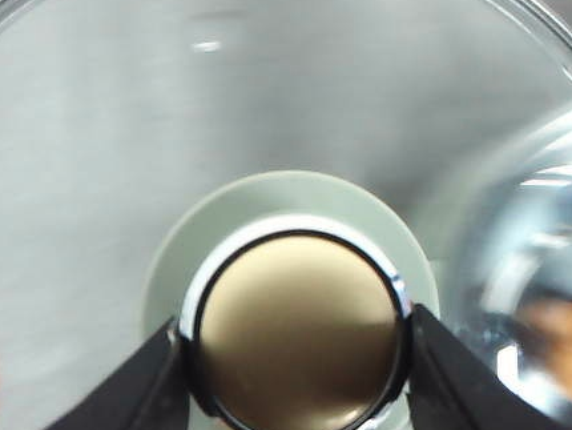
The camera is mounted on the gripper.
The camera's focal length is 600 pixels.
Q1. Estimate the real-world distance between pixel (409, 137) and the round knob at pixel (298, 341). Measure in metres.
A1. 0.314

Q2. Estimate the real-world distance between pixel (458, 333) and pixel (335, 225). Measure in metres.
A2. 0.244

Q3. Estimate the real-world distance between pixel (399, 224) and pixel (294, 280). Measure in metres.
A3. 0.044

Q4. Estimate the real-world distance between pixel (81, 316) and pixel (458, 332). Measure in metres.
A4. 0.227

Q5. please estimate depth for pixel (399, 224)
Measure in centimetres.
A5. 13.3

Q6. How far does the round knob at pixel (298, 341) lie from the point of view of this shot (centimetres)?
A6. 9.4

